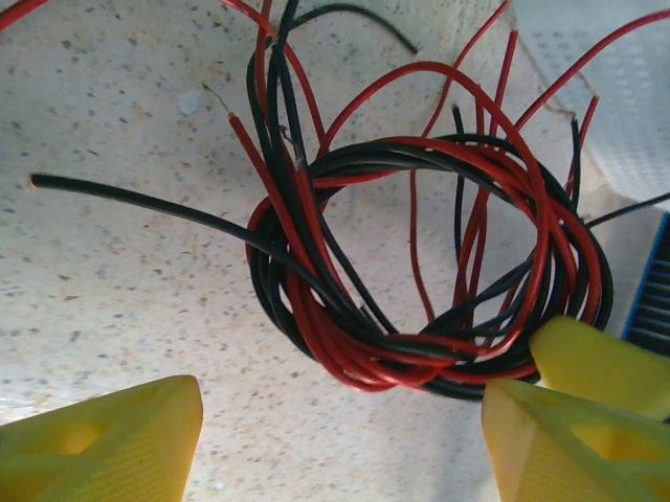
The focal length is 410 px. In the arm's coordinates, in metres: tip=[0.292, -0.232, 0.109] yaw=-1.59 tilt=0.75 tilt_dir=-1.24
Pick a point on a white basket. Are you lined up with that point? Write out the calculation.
White basket: at (629, 75)
Where the gripper would land, going straight down: (185, 292)
Offset right in the picture: about 0.238 m
Offset up in the picture: about 0.099 m
Picture right, in the arm's axes = (cos(yaw), sin(yaw)) = (cos(-1.59), sin(-1.59)) = (-0.019, -1.000)
Picture up, in the arm's axes = (-sin(yaw), cos(yaw)) = (1.000, -0.019)
Move = offset right * picture right + offset up * picture up = 0.238 * (-0.019, -1.000) + 0.099 * (1.000, -0.019) = (0.094, -0.240) m
Goal = tip + move = (0.292, -0.232) + (0.094, -0.240) = (0.386, -0.472) m
Length of the move = sqrt(0.094^2 + (-0.240)^2) = 0.258 m
Lined up (within 0.02 m)? 0.258 >= 0.02, so no
